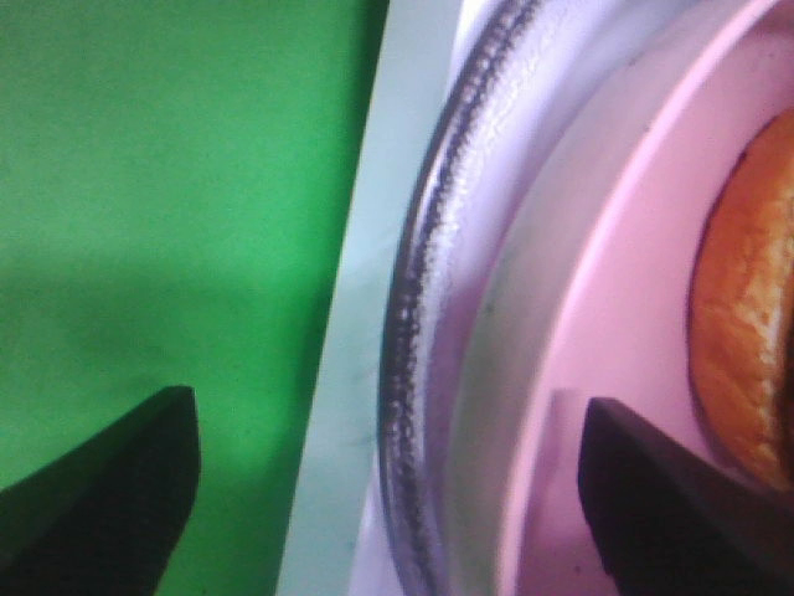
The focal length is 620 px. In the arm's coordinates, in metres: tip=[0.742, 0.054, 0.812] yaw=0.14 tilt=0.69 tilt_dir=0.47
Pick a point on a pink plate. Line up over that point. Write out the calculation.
Pink plate: pixel (594, 374)
Spot straight below the gripper: (398, 436)
Offset right in the picture ≈ 0.049 m
Offset up in the picture ≈ 0.005 m
Picture right, in the arm's axes = (cos(yaw), sin(yaw)) = (cos(0.14), sin(0.14)) = (0.990, 0.140)
Picture up, in the arm's axes = (-sin(yaw), cos(yaw)) = (-0.140, 0.990)
Move = offset right × picture right + offset up × picture up = 0.049 × (0.990, 0.140) + 0.005 × (-0.140, 0.990) = (0.048, 0.012) m
Goal = tip + move = (0.742, 0.054) + (0.048, 0.012) = (0.790, 0.066) m
Distance to move = √(0.048² + 0.012²) = 0.049 m
Already lined up (within 0.02 m)? 0.049 ≥ 0.02, so no
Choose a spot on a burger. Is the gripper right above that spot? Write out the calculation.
Burger: pixel (743, 334)
Spot straight below the gripper: (398, 436)
Offset right in the picture ≈ 0.073 m
Offset up in the picture ≈ 0.016 m
Picture right, in the arm's axes = (cos(yaw), sin(yaw)) = (cos(0.14), sin(0.14)) = (0.990, 0.140)
Picture up, in the arm's axes = (-sin(yaw), cos(yaw)) = (-0.140, 0.990)
Move = offset right × picture right + offset up × picture up = 0.073 × (0.990, 0.140) + 0.016 × (-0.140, 0.990) = (0.070, 0.026) m
Goal = tip + move = (0.742, 0.054) + (0.070, 0.026) = (0.812, 0.080) m
Distance to move = √(0.070² + 0.026²) = 0.075 m
Lined up (within 0.02 m)? 0.075 ≥ 0.02, so no
